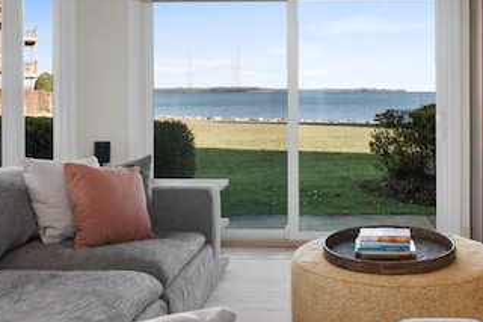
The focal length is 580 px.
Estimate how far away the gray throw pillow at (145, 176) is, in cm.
350.2
